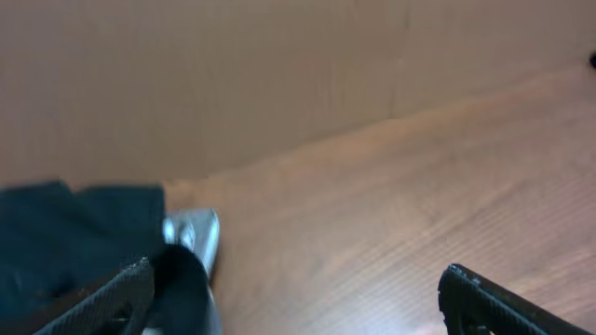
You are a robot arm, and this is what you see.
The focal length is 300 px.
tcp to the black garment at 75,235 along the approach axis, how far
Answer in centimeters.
16.5
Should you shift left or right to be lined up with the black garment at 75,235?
left
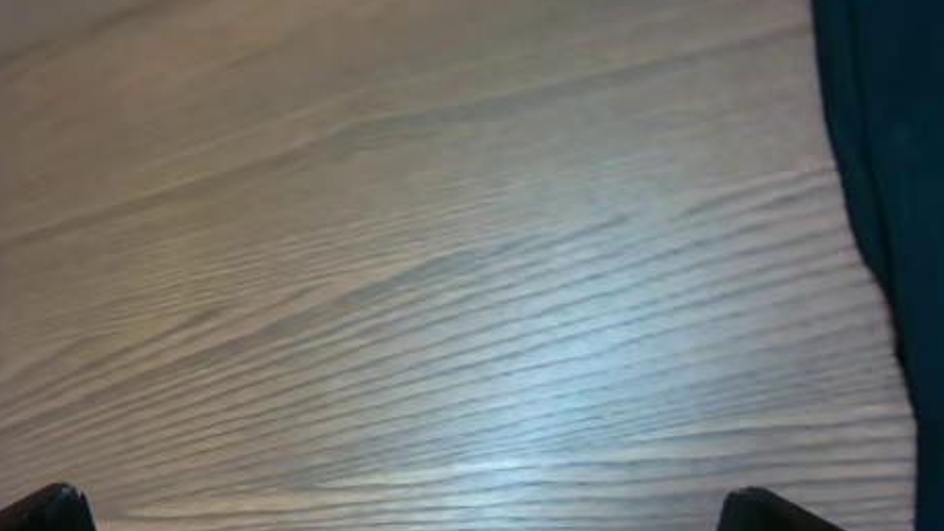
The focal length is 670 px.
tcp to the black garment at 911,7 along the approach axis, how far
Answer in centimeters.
28.5
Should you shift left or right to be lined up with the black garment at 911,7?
right
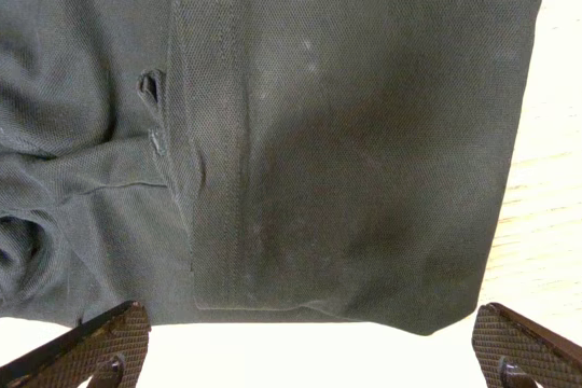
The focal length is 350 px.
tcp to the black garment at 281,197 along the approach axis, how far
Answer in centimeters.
7.7
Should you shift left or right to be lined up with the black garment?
left
